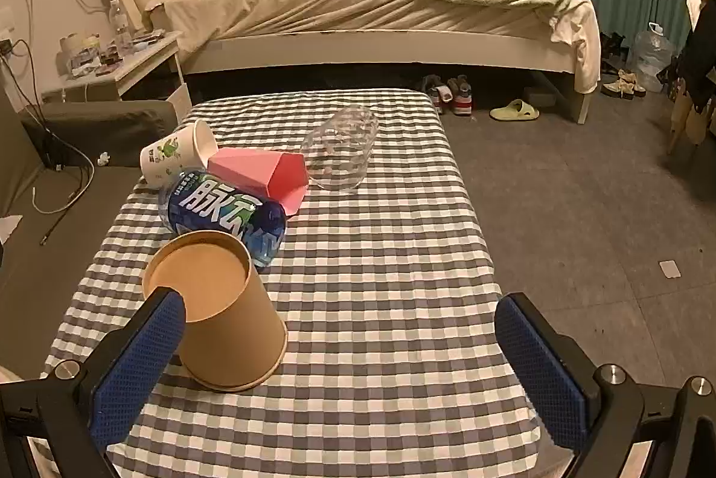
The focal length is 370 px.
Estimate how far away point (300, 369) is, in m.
0.242
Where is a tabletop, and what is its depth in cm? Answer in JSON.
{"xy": [372, 384], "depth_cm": 23.0}
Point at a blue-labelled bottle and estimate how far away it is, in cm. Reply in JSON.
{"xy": [221, 211], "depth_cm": 28.7}
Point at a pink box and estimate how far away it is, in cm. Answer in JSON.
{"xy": [261, 172], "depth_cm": 33.5}
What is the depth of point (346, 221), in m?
0.361
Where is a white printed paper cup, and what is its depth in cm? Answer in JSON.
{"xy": [176, 152], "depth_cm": 37.6}
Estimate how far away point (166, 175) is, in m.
0.385
